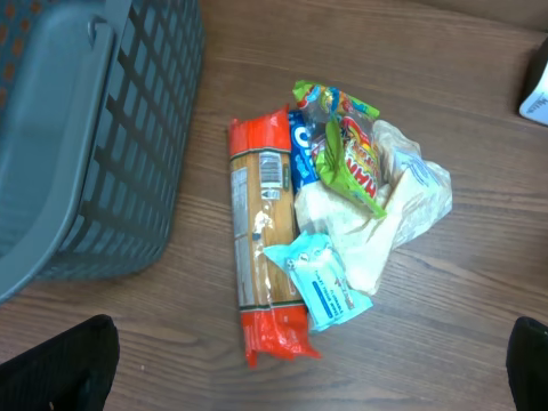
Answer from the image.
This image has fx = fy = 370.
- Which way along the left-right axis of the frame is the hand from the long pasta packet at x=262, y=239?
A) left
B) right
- B) right
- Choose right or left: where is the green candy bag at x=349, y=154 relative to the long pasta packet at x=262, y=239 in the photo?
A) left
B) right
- B) right
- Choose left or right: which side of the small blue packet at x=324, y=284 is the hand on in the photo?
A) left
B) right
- A) left
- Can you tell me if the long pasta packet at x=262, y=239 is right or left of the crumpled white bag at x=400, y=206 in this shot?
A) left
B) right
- A) left
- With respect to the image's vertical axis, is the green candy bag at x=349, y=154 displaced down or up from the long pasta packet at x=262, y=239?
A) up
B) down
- A) up
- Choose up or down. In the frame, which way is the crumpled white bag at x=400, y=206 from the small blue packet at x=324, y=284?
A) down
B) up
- B) up
